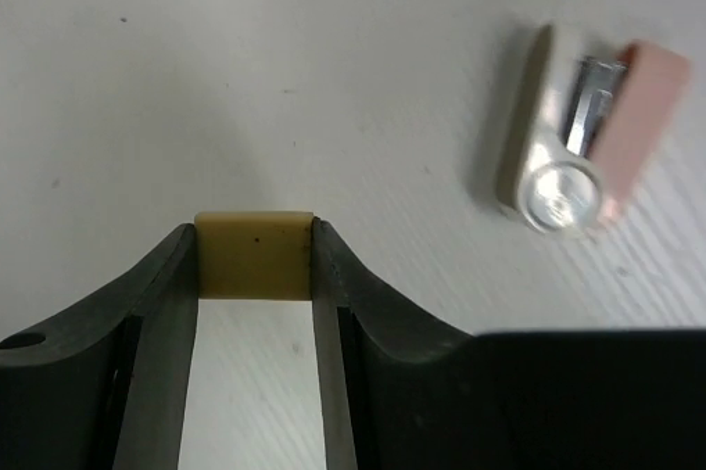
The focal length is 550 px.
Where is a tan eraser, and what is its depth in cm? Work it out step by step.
Pixel: (255, 257)
Endpoints: (253, 212), (253, 298)
Apparent size = 298 − 212 = 86 px
Actual size ≈ 2.3 cm
Distance = focal length × actual size ÷ apparent size = 550 × 2.3 ÷ 86 = 14.7 cm
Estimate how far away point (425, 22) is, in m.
0.19
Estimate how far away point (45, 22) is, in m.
0.21
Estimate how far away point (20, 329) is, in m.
0.22
